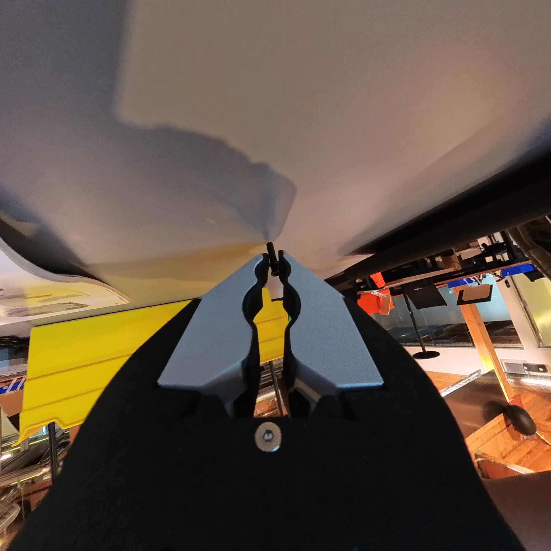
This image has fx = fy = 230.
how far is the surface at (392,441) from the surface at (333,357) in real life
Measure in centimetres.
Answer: 2.5 centimetres
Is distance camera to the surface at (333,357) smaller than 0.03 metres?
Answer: no
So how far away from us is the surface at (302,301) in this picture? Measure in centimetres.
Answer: 9.4 centimetres
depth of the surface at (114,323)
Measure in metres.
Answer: 0.259 metres
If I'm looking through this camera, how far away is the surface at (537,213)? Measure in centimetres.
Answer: 13.4 centimetres
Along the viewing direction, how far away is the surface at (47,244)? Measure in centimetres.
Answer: 9.6 centimetres
